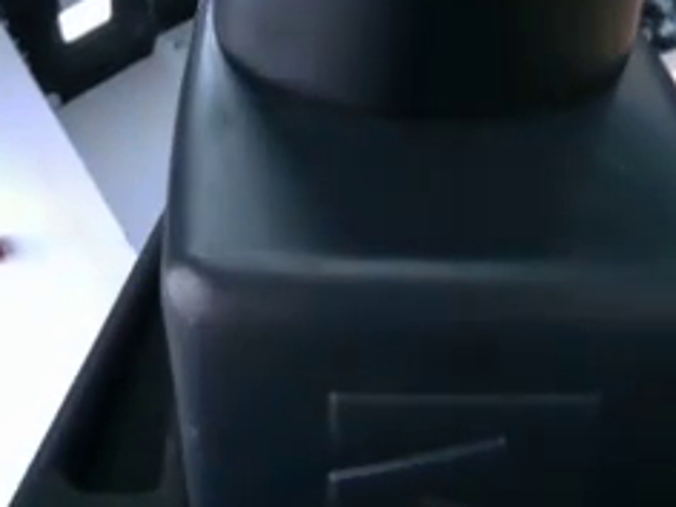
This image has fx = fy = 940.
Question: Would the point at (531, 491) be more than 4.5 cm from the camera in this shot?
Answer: yep

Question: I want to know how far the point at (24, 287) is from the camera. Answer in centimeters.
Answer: 347.3 cm

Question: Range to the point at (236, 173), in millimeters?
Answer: 61 mm

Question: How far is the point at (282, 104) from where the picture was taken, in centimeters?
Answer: 6.7 cm

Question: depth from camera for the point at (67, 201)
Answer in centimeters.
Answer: 353.0 cm

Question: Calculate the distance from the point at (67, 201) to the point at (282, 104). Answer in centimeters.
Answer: 361.4 cm

